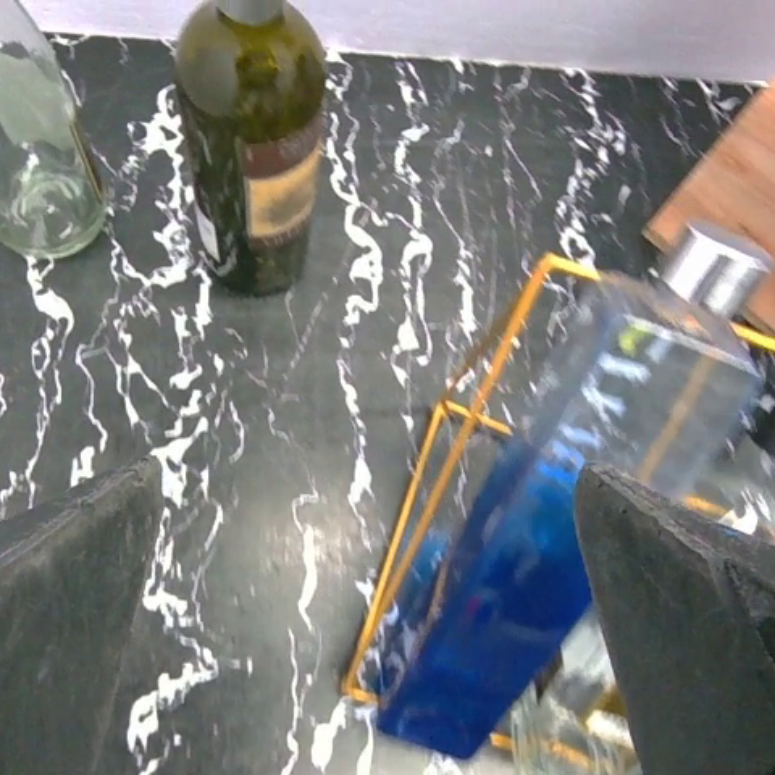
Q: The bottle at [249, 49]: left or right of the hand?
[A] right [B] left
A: [B] left
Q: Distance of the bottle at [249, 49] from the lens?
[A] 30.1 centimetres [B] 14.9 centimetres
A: [A] 30.1 centimetres
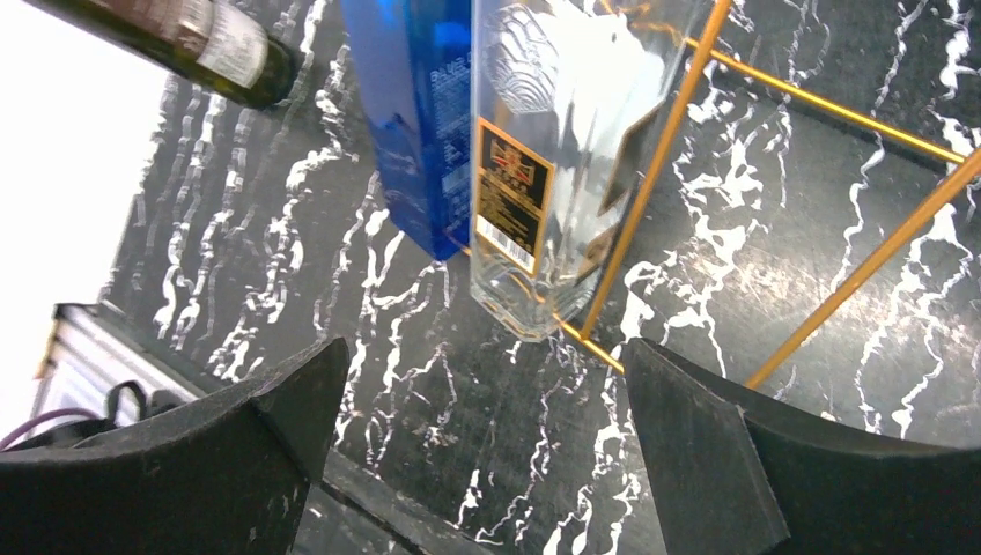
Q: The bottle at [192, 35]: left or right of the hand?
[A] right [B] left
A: [B] left
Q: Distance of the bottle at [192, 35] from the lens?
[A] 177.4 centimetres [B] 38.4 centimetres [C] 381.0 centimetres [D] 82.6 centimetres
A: [B] 38.4 centimetres
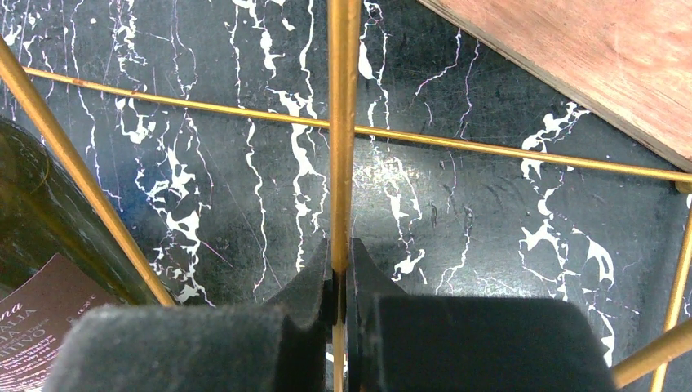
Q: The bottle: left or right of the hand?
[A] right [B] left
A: [B] left
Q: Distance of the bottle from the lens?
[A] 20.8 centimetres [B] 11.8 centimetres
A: [B] 11.8 centimetres
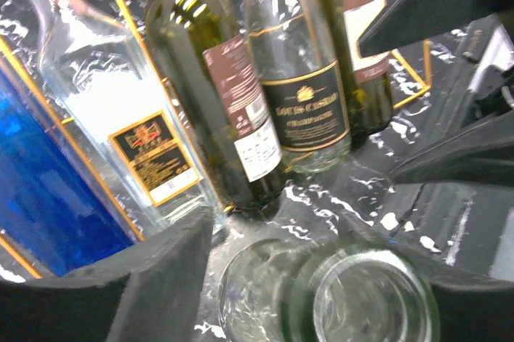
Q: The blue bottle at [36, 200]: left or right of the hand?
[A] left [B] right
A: [A] left
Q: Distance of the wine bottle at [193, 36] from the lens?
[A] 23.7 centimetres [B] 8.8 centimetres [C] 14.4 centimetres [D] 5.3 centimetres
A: [A] 23.7 centimetres
